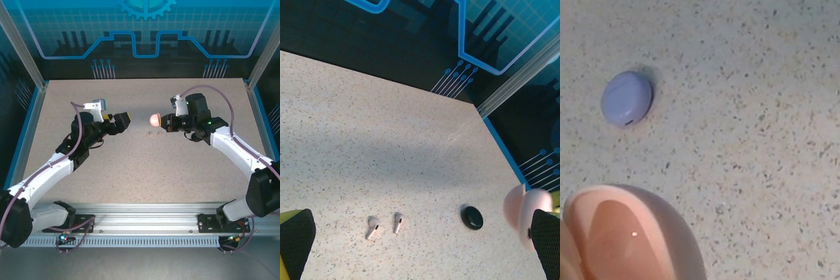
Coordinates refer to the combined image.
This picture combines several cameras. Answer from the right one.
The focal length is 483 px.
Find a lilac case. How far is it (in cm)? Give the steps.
Location: (626, 98)
Edge pixels: (627, 73), (627, 124)
Span in pixels = 124 - 73 = 51 px
Physical span ≈ 4.5 cm
Depth = focal length × physical span / span in pixels = 483 × 4.5 / 51 = 42.6 cm
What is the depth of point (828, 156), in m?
0.303
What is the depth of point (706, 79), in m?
0.384
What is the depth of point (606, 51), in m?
0.473
